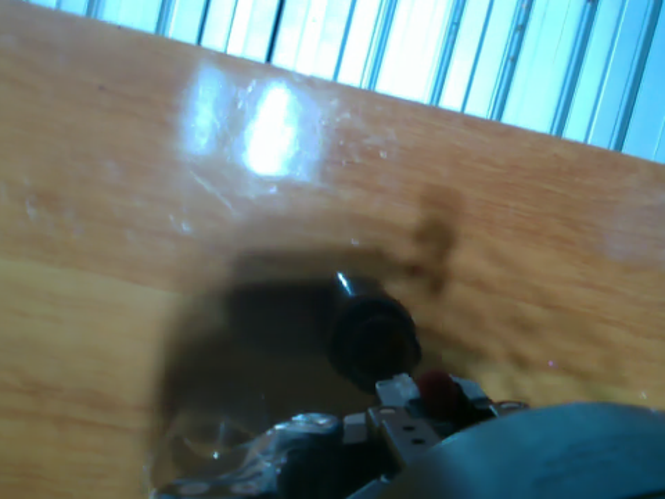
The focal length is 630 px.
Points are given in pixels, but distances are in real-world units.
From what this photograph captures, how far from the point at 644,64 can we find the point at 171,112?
328mm

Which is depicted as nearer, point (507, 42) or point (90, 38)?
point (90, 38)

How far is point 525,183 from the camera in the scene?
44.0 cm

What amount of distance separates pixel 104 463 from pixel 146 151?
8.42 inches

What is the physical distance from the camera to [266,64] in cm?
41.3

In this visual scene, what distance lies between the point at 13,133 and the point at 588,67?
38.7 centimetres

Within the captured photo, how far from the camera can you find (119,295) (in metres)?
0.42

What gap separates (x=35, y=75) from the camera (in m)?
0.40

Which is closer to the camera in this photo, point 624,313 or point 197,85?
point 197,85

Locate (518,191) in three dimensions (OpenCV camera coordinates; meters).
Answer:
(0.129, -0.040, 0.440)

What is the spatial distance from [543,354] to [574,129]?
6.29 inches

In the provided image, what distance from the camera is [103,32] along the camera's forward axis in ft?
1.31

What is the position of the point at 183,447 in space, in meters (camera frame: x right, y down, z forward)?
(-0.103, 0.136, 0.431)

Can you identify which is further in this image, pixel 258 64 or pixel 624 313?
pixel 624 313

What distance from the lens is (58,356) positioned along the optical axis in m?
0.42

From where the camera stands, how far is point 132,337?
420mm

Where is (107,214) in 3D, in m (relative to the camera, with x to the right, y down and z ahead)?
(-0.148, -0.023, 0.410)

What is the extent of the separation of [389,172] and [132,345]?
210 mm

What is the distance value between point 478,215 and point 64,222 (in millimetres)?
279

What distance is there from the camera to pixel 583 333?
45.6cm

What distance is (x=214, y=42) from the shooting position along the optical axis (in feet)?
1.35
